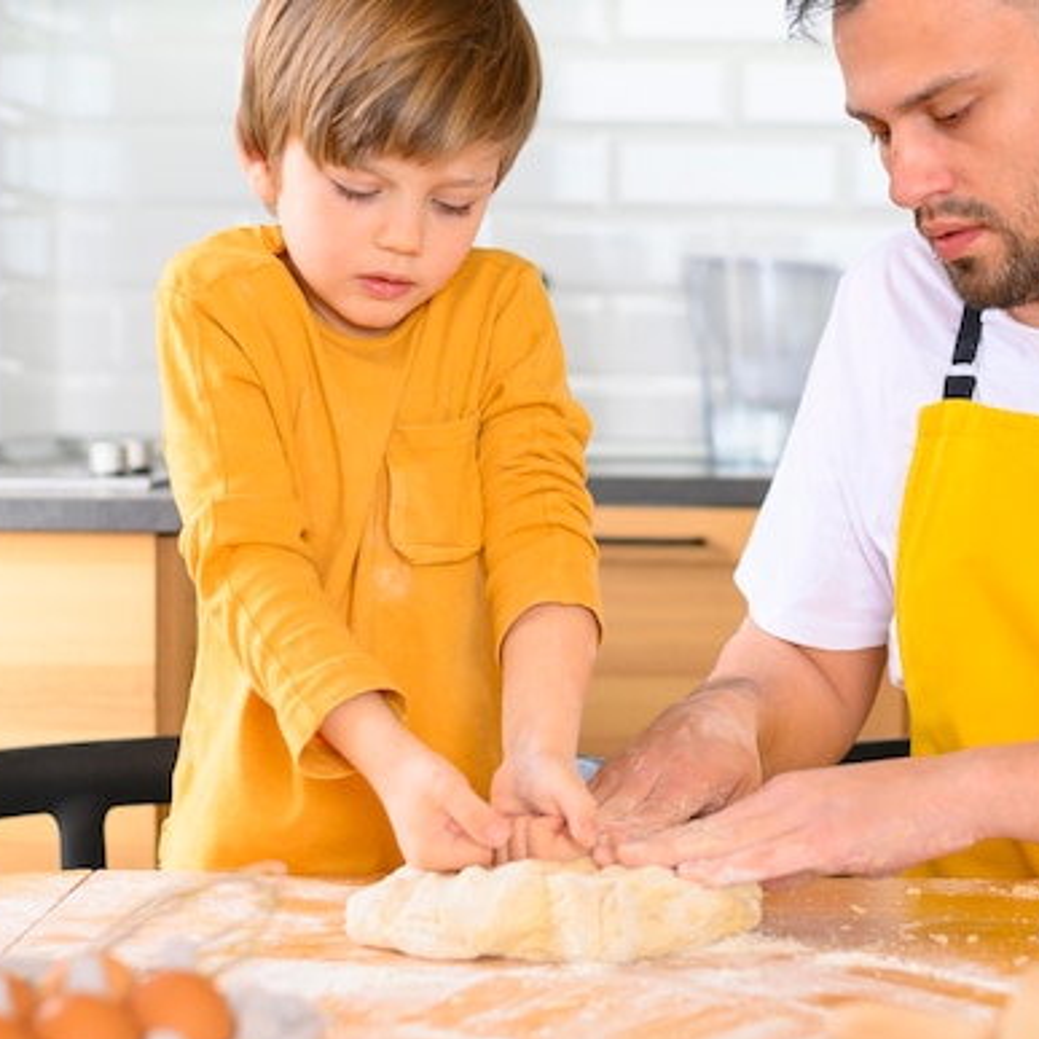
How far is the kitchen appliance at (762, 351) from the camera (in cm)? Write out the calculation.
Edge pixels: (758, 257), (758, 474)
Actual size ≈ 32.3 cm
Size in the image = 474 - 257 = 217 px
Focal length ≈ 2250 px
Depth = focal length * actual size / size in the image = 2250 * 32.3 / 217 = 334.9 cm
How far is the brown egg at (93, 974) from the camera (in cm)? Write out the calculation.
Edge pixels: (45, 975), (135, 982)
Actual size ≈ 3.6 cm
Size in the image = sqrt((135 - 45)^2 + (982 - 975)^2) = 90 px
Depth = focal length * actual size / size in the image = 2250 * 3.6 / 90 = 90.0 cm
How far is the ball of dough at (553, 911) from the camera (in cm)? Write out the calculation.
Edge pixels: (343, 914), (761, 911)
Actual size ≈ 23.6 cm
Size in the image = sqrt((761 - 343)^2 + (914 - 911)^2) = 418 px
Depth = focal length * actual size / size in the image = 2250 * 23.6 / 418 = 127.0 cm
